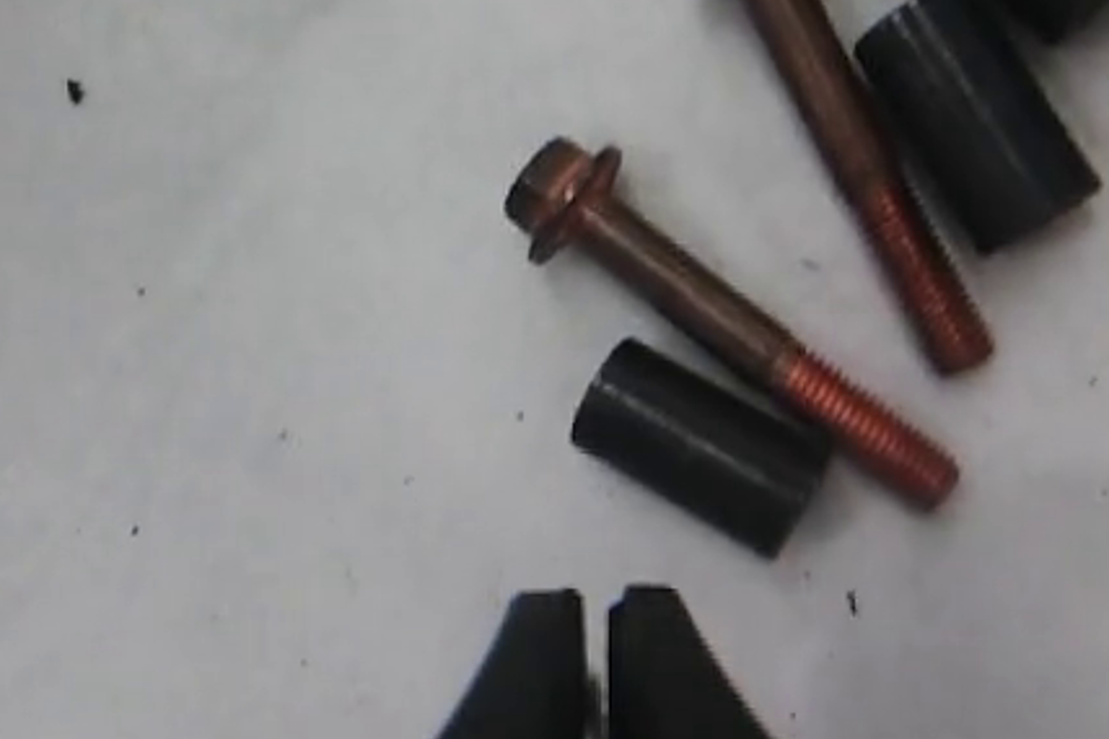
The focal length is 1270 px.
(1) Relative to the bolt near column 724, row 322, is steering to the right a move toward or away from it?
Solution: toward
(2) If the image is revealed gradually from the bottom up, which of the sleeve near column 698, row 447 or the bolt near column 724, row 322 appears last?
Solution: the bolt
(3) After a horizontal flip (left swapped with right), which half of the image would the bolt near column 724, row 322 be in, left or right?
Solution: left
